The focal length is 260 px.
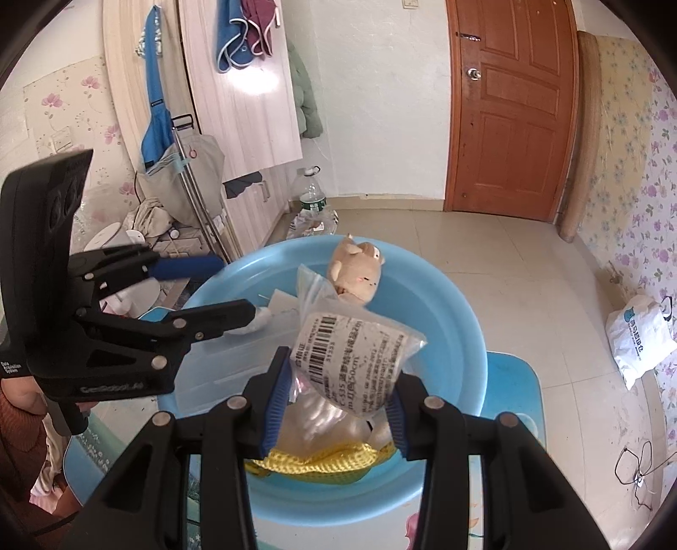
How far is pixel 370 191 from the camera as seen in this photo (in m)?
1.514

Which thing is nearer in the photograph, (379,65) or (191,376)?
(191,376)

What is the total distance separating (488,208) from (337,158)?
1007 mm

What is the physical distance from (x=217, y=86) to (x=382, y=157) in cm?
99.7

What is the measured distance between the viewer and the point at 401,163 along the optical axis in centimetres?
134.7

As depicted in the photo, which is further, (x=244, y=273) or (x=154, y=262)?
(x=244, y=273)

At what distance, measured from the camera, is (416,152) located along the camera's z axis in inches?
50.60

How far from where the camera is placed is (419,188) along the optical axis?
144.2cm

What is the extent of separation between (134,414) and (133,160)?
103.4cm

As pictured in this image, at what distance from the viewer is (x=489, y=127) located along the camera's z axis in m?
1.061

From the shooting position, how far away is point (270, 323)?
0.193 metres

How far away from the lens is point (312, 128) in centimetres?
115.6

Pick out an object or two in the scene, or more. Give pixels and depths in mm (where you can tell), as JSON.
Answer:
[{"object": "clear barcode-labelled bag", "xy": [351, 360]}, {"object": "light blue basin", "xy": [449, 313], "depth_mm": 195}, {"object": "plush toy", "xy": [356, 271], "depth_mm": 211}]

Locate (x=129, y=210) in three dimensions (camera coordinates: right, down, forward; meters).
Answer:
(-0.867, -0.313, 0.802)

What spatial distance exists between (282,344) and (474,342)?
13.8 centimetres

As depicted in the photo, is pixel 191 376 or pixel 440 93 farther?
pixel 440 93

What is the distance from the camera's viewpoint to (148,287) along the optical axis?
53.3 centimetres

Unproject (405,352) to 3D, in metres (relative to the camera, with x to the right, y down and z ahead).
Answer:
(0.025, 0.024, 0.089)
